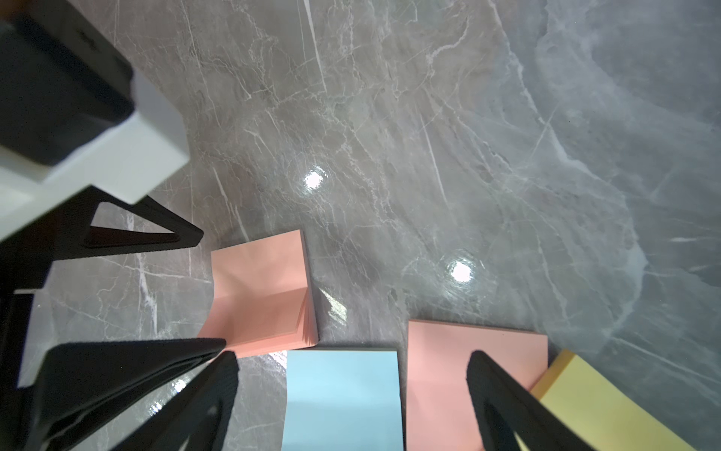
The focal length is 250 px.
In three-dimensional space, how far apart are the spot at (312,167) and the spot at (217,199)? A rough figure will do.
About 9 centimeters
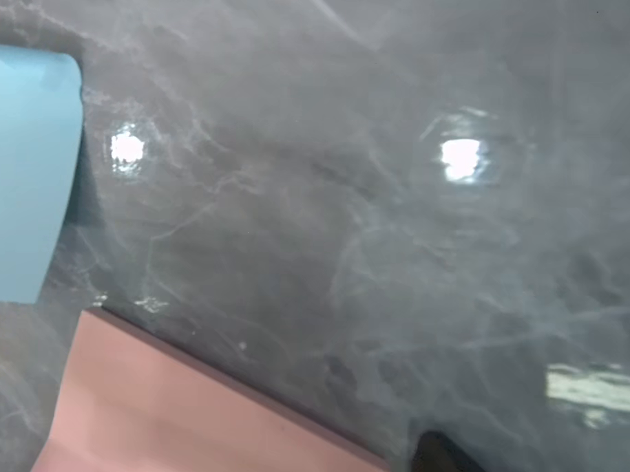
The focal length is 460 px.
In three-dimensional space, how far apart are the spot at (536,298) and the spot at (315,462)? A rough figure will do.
About 5 centimeters
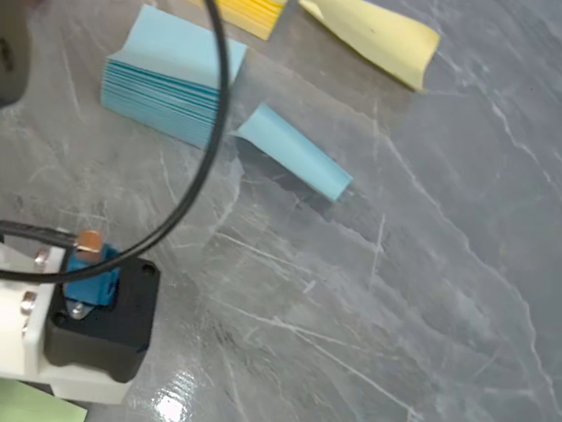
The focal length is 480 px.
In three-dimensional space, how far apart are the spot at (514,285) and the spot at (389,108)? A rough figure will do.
About 13 centimeters
